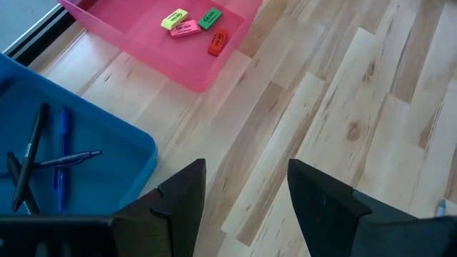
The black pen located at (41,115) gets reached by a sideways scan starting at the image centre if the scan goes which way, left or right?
left

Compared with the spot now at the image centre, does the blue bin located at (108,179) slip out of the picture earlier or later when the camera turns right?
earlier

